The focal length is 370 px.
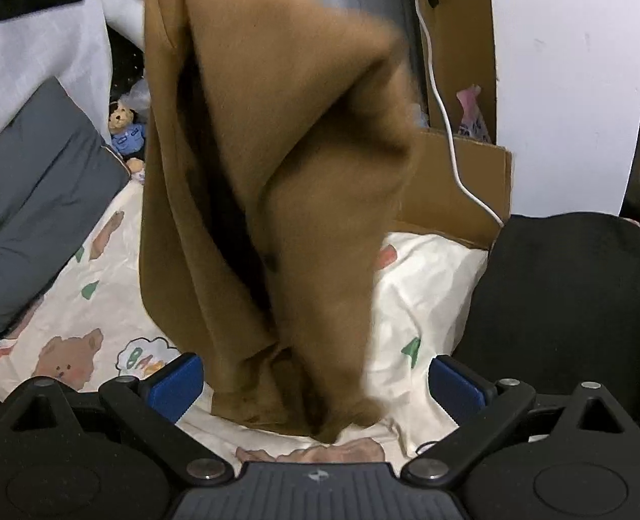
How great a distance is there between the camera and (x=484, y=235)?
660 millimetres

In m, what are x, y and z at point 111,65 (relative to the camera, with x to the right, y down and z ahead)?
(-0.639, -0.607, 0.925)

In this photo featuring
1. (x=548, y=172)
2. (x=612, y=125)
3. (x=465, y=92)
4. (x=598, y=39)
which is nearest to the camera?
(x=598, y=39)

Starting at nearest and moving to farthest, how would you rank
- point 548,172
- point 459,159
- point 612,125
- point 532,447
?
1. point 532,447
2. point 612,125
3. point 548,172
4. point 459,159

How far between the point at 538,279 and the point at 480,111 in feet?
1.759

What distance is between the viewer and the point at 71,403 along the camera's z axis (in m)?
0.073

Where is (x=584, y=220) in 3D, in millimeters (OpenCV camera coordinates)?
(408, -65, 481)

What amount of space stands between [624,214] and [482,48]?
49.7 cm

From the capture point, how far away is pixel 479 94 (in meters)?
0.796

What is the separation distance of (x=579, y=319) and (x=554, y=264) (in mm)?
90

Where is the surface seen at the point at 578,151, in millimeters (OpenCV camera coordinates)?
(388, -166, 456)

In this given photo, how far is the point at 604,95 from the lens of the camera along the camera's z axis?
376 millimetres

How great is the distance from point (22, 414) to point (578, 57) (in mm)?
608

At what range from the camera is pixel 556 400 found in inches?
3.03

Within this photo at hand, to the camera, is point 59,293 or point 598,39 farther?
point 59,293

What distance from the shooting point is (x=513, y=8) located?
38.3cm

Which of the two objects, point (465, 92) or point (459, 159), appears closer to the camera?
point (459, 159)

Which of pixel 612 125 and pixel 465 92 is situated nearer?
pixel 612 125

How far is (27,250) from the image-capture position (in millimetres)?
801

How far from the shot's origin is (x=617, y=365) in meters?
0.334

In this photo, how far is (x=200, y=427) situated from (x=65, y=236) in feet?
2.426

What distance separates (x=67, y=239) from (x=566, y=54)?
1.196m

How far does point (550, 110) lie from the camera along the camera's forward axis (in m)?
0.449
